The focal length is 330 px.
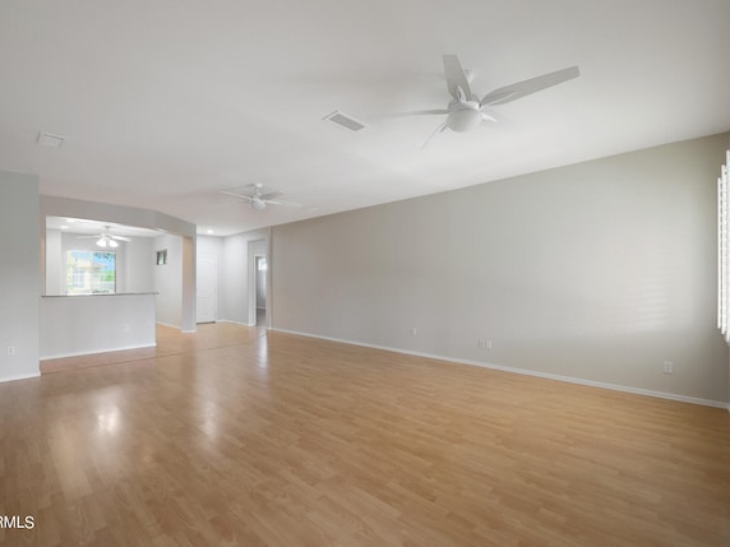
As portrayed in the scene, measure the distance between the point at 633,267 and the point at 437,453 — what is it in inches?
131

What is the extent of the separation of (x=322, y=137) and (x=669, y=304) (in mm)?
4206

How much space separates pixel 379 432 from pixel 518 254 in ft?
10.8

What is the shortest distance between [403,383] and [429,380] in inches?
14.5

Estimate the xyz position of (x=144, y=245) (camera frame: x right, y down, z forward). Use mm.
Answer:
(-7120, -907, 10379)

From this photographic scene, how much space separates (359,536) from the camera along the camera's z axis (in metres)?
1.72

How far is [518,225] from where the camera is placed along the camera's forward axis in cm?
486

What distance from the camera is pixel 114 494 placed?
6.47ft

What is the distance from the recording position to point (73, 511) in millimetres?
1810

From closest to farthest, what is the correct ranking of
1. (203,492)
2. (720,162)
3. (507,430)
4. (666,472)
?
(203,492)
(666,472)
(507,430)
(720,162)

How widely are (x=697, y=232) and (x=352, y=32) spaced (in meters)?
4.14

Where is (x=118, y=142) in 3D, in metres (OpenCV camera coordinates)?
(-2.53, -1.35, 3.28)

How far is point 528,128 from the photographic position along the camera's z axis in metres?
3.28

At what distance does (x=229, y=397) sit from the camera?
3.72 m

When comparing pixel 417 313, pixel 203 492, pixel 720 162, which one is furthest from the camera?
pixel 417 313

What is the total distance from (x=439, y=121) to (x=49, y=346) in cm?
710

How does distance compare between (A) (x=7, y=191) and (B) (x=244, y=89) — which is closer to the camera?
(B) (x=244, y=89)

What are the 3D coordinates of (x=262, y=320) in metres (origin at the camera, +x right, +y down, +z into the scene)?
(-3.40, 1.55, 10.76)

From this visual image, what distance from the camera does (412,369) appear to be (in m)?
5.07

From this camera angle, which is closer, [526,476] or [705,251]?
[526,476]

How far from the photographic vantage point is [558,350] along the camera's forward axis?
453 centimetres

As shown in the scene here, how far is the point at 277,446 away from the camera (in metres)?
2.62

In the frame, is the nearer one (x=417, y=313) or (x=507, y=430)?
(x=507, y=430)
